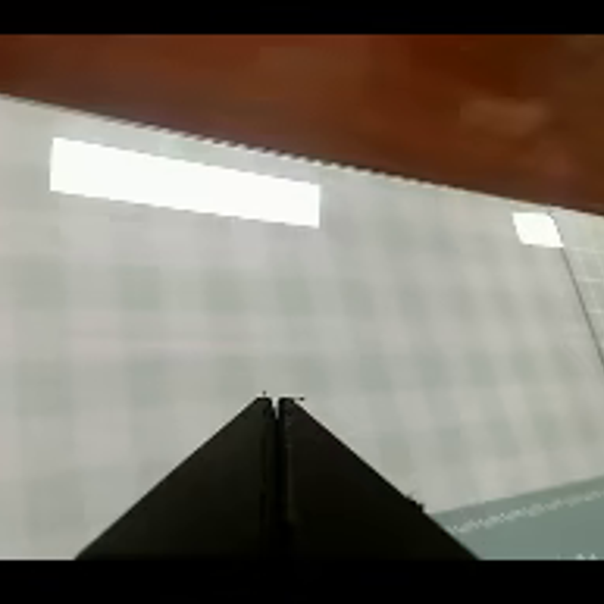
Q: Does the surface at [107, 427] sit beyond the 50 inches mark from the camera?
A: no
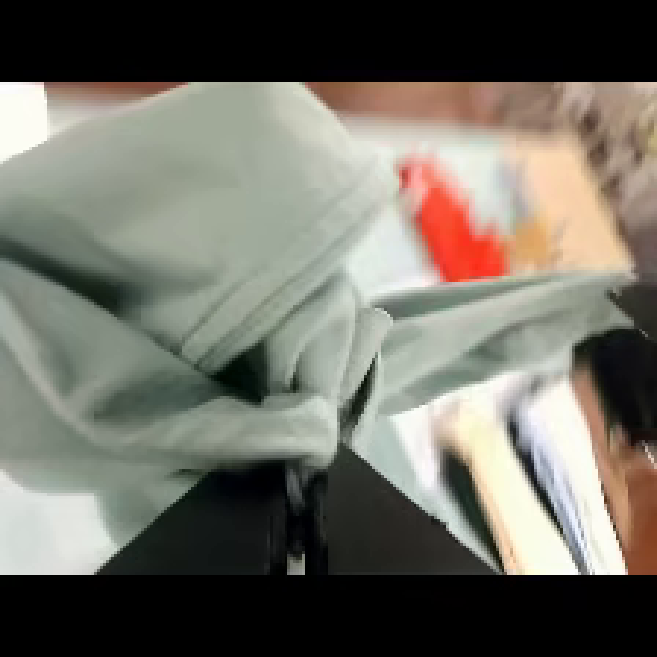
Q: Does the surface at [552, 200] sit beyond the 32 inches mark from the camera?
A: yes
